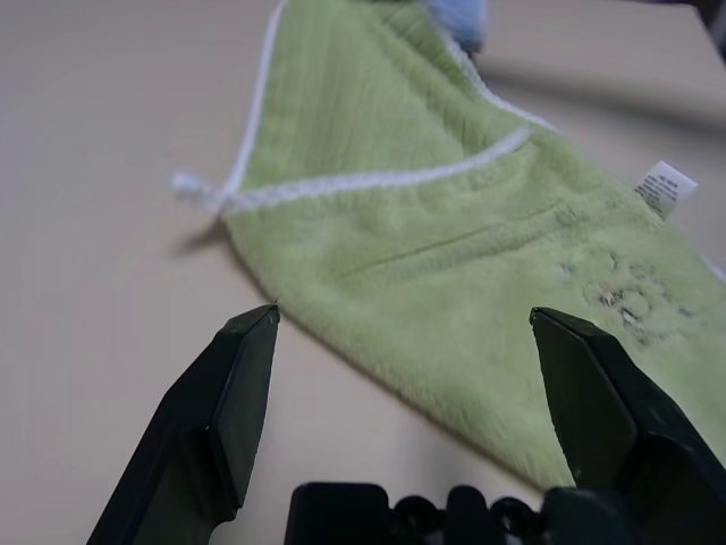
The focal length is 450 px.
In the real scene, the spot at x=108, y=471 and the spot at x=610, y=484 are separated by 175 millimetres, point to point.
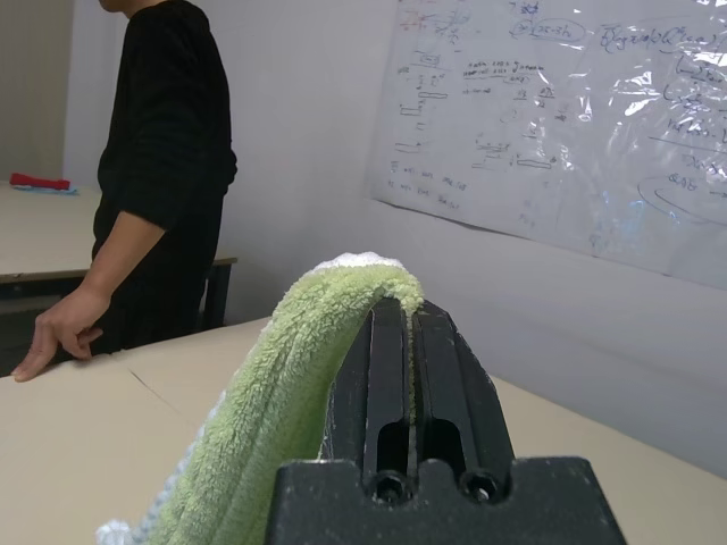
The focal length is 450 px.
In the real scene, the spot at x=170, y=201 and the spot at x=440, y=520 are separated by 810 millimetres, point to point.
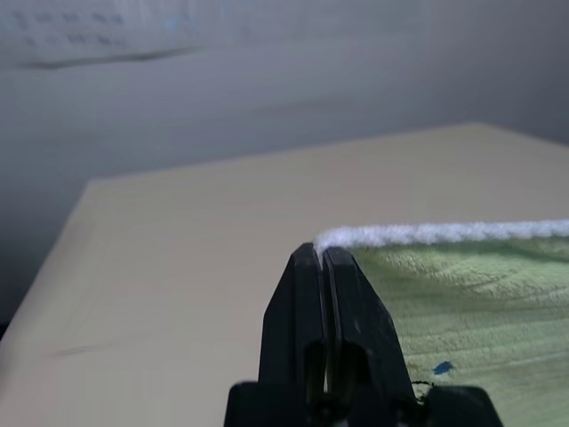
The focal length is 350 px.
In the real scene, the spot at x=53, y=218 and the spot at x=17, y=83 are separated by 518 millimetres, point to point.
